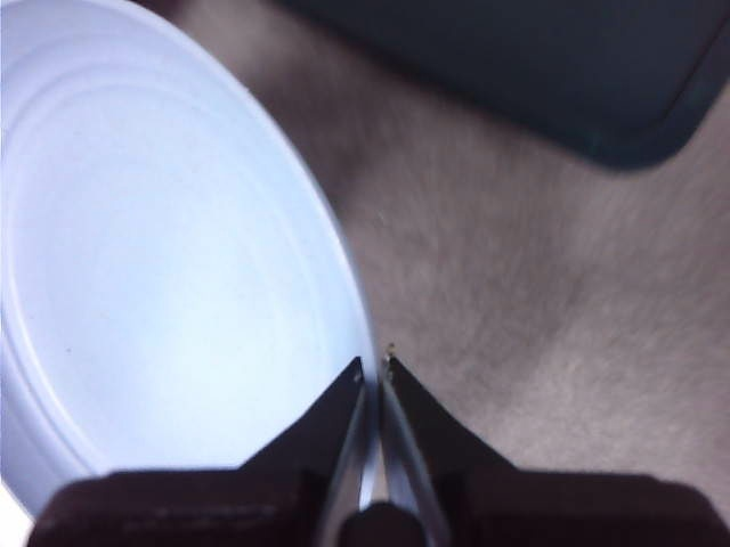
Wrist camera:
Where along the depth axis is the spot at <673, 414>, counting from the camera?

I'd say 211 mm.

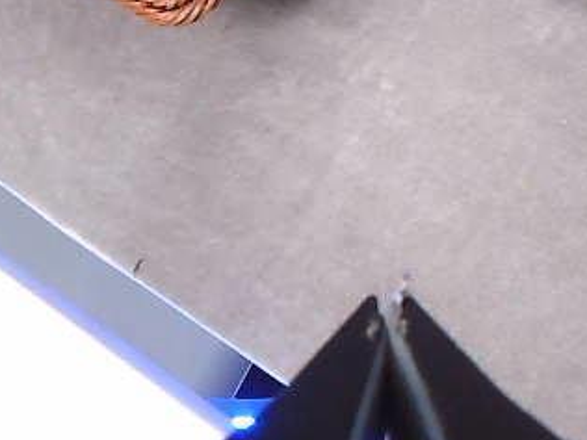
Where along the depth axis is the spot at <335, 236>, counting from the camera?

I'd say 424 mm.

